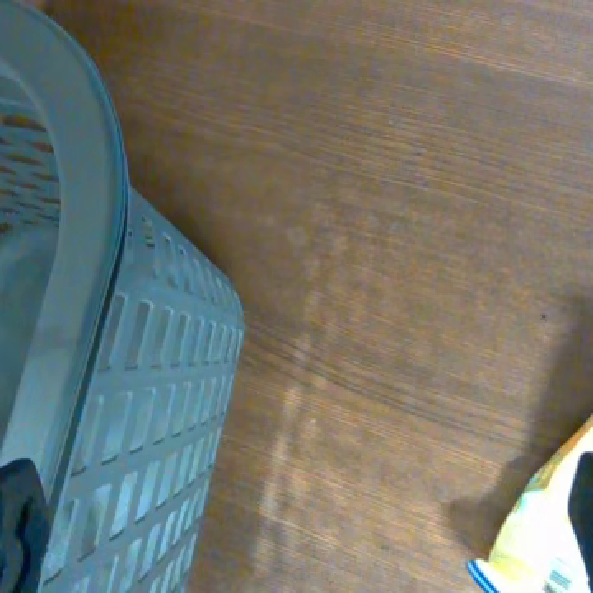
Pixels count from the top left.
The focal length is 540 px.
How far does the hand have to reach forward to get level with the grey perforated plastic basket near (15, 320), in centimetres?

31.2 cm

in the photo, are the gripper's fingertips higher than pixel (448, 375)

no

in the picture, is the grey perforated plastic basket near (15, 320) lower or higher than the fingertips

higher

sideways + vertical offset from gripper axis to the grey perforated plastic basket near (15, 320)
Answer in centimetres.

left: 24.3 cm, down: 13.6 cm

